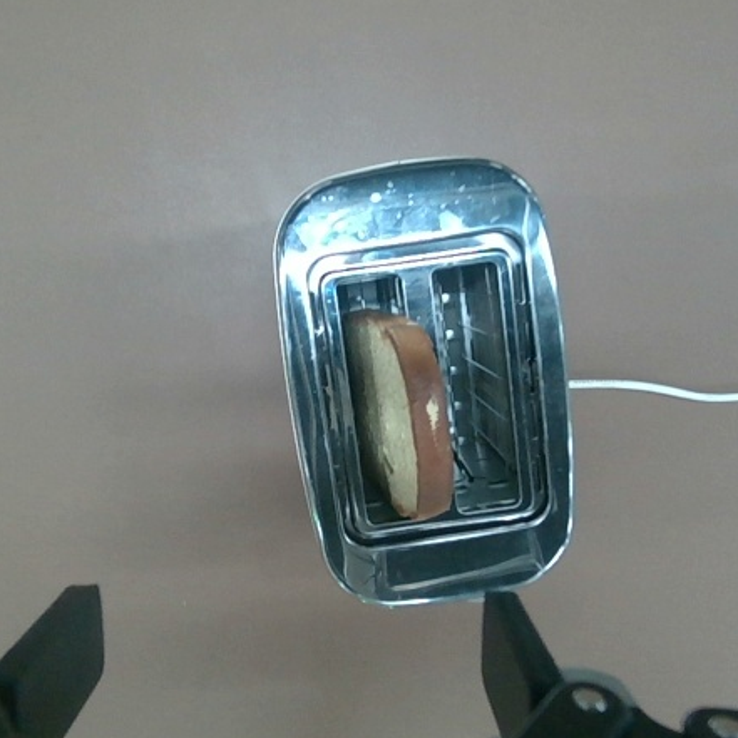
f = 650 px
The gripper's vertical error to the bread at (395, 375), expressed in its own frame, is 3.8 cm up.
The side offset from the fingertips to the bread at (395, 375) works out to 3.8 cm to the right.
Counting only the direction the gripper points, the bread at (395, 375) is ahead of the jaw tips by 15.9 cm.
